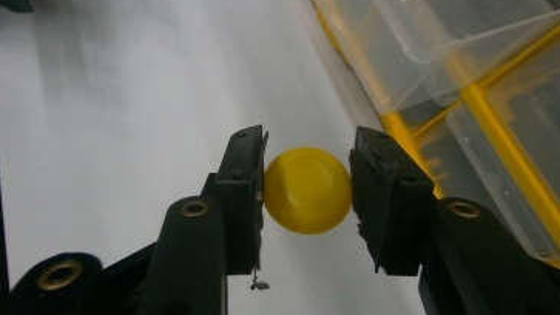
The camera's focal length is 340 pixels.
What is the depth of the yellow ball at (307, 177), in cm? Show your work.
True size ≈ 2.3 cm
Opposite edges: (307, 147), (307, 233)
Size in pixels = 233 − 147 = 86 px
Depth = focal length × true size / size in pixels = 340 × 2.3 / 86 = 9.1 cm
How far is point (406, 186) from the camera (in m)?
0.070
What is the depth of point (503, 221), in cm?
24.1
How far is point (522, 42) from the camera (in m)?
0.181
